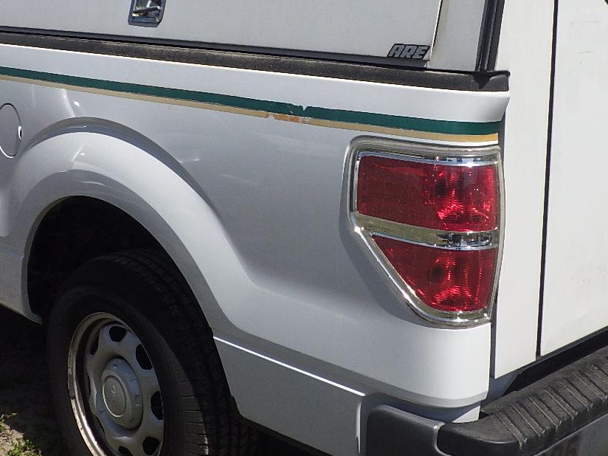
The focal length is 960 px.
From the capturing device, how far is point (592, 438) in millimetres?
2407

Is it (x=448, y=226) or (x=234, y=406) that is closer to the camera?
(x=448, y=226)

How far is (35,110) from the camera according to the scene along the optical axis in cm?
307

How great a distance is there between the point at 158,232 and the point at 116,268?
256 mm

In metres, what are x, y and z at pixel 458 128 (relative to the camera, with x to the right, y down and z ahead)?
(0.33, -0.21, 2.04)

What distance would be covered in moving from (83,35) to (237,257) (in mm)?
1008

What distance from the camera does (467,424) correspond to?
7.34 feet

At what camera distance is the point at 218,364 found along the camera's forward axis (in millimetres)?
2743

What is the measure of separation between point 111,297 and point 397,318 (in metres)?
1.04

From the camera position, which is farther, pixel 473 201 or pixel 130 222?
pixel 130 222

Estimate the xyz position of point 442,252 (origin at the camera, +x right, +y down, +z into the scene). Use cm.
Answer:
(30, 5, 212)

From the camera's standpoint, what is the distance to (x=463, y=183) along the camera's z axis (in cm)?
208

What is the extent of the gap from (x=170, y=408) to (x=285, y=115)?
0.98m

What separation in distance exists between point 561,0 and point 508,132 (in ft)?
1.17

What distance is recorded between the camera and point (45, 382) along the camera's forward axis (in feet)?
13.5

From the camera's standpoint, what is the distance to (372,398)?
230 centimetres

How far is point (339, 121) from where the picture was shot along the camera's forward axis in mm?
2196

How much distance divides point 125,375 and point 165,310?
410mm

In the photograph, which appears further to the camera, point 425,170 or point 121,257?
point 121,257

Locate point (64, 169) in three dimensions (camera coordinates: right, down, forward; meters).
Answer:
(-0.74, -0.18, 2.94)

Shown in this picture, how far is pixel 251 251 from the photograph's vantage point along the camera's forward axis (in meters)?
2.46
